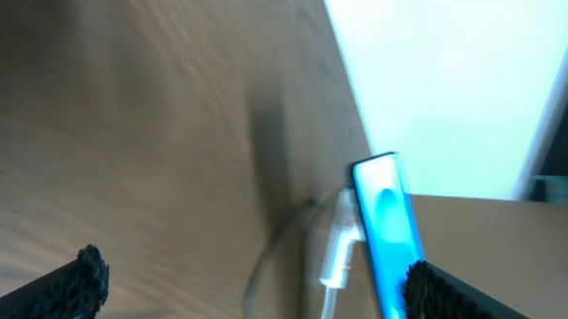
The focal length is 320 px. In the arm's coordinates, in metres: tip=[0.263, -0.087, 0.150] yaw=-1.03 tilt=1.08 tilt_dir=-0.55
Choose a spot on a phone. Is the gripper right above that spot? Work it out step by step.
Phone: pixel (377, 178)
Going straight down, the gripper lands at: (11, 216)
Offset right in the picture ≈ 0.183 m
Offset up in the picture ≈ 0.017 m
Picture right, in the arm's axes = (cos(yaw), sin(yaw)) = (cos(-1.03), sin(-1.03)) = (0.515, -0.857)
Picture up, in the arm's axes = (-sin(yaw), cos(yaw)) = (0.857, 0.515)
Move = offset right * picture right + offset up * picture up = 0.183 * (0.515, -0.857) + 0.017 * (0.857, 0.515) = (0.109, -0.148) m
Goal = tip + move = (0.263, -0.087) + (0.109, -0.148) = (0.372, -0.235) m
Length of the move = sqrt(0.109^2 + (-0.148)^2) = 0.184 m
Lined up (within 0.02 m)? 0.184 >= 0.02, so no
